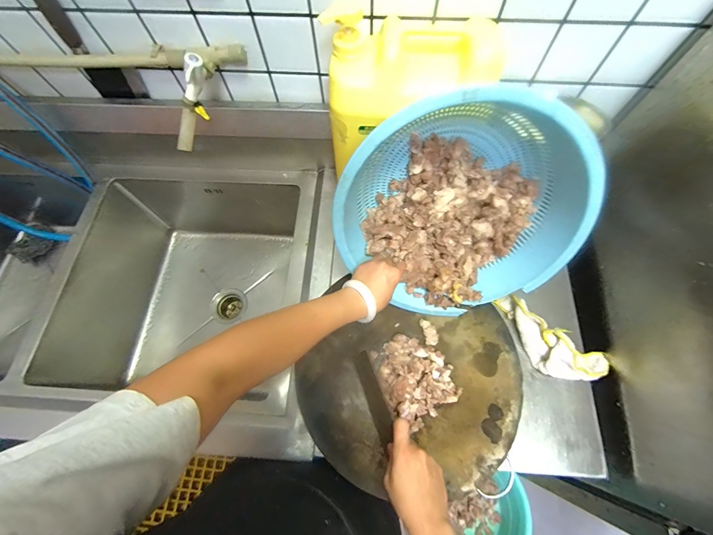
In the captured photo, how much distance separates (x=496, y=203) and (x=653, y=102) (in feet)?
1.05

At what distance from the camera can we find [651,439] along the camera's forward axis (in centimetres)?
47.9

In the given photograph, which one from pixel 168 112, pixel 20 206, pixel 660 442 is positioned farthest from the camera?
pixel 20 206

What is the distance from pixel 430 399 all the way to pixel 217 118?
0.69 m

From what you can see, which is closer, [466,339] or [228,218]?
[466,339]

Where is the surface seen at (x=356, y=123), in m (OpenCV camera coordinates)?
(0.000, -0.235, 0.498)

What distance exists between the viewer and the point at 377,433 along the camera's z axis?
0.51 m

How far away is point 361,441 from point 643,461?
17.63 inches

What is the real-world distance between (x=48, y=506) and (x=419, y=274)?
50.7 cm

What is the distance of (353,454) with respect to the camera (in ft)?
1.64

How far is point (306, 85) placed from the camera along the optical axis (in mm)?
623

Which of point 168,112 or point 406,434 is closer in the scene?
point 406,434

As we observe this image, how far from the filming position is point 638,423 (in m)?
0.51

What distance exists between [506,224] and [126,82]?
0.81 metres

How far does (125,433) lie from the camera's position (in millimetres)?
208

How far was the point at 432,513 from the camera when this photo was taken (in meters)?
0.37

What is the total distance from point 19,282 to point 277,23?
1092 mm

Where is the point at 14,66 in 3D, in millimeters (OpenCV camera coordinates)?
(-660, -387, 592)

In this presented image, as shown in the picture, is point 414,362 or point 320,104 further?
point 320,104

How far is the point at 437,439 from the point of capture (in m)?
0.51

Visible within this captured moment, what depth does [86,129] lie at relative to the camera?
2.332ft

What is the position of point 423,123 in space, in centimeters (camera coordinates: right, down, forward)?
(10.6, -22.7, 48.2)

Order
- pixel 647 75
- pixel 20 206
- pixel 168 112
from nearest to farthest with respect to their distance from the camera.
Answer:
pixel 647 75, pixel 168 112, pixel 20 206
